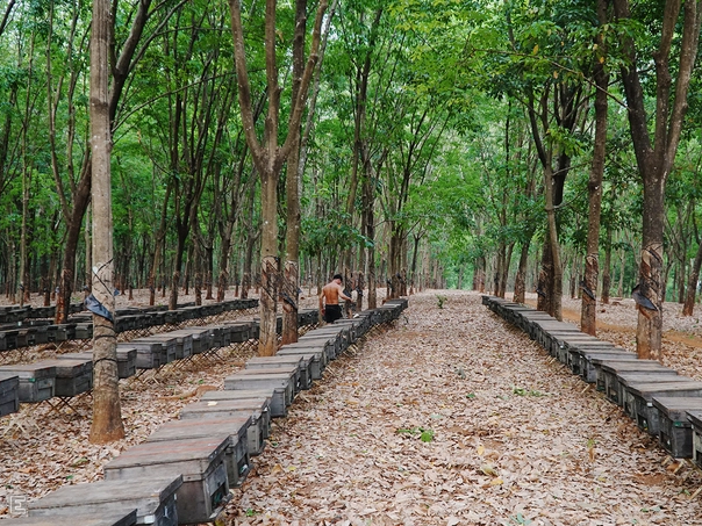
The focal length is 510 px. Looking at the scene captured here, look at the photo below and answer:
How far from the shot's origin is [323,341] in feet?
28.8

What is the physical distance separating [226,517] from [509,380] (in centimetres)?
592

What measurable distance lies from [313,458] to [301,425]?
108 cm

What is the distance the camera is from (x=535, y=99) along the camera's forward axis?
13.8 m

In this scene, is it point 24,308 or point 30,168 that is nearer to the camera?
point 24,308

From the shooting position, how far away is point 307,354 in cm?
770

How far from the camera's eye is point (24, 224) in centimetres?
1699

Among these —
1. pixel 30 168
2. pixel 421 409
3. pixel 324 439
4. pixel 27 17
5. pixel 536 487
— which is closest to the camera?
pixel 536 487

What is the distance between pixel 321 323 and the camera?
14.2 m

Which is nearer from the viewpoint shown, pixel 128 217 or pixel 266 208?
pixel 266 208

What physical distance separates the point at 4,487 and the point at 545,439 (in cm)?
571

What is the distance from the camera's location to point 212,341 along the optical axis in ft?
34.1

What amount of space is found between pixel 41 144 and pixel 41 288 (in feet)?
56.9

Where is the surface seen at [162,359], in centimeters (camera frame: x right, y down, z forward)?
(-320, 164, 870)

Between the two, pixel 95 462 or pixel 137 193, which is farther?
pixel 137 193

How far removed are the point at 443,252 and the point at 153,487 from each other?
4740 centimetres

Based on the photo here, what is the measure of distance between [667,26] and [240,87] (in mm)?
7040

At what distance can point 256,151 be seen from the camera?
8757 millimetres

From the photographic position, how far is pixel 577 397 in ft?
24.8

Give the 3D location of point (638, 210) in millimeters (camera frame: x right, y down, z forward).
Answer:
(8355, -1518, 14412)

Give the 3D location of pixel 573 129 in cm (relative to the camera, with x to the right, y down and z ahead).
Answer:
(671, -403, 1502)

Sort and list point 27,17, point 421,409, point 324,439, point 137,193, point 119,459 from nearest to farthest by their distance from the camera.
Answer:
point 119,459 → point 324,439 → point 421,409 → point 27,17 → point 137,193

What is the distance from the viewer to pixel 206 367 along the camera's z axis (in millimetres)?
10706
